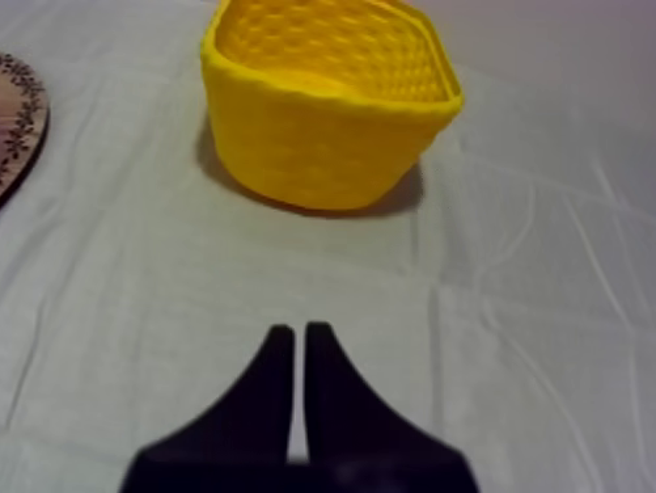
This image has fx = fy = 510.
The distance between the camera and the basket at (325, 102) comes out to 28.8 cm.
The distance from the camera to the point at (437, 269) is 37.0 cm.
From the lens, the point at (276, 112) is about 29.6 cm away.
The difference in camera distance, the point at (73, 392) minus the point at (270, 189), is -11.5 cm.
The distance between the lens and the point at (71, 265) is 29.4 cm.
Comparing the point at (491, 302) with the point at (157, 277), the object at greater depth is the point at (491, 302).
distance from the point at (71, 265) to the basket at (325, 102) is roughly 18.7 cm
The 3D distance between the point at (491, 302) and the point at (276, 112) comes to 20.4 cm.
